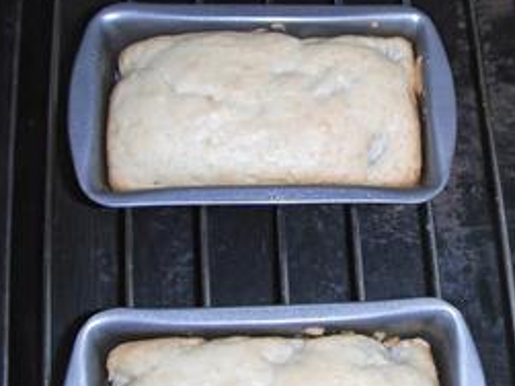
the spot at (212, 42) observed depth: 25.5 in
camera depth of the cracked loaf top at (263, 113): 24.9 in
the spot at (362, 124) camera distance: 25.1 in
camera-to-spot at (269, 159) distance: 24.7 in
the metal baking pan at (245, 19) to the spot at (362, 124) dist: 2.6 in
estimated depth of the metal baking pan at (245, 19): 25.9 in
camera depth of the spot at (249, 292): 25.7 in
